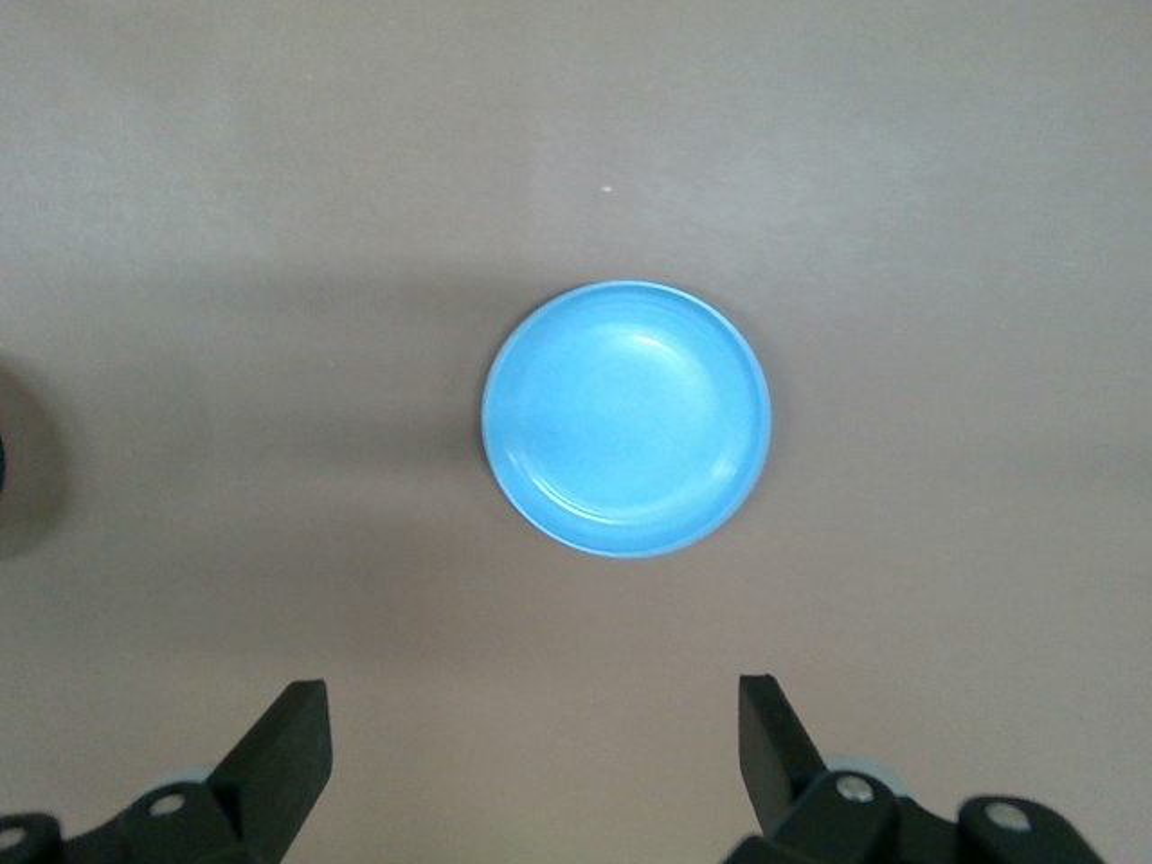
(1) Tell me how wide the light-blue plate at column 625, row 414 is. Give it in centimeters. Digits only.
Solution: 19.7
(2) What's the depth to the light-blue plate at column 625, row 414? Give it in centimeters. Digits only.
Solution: 49.0
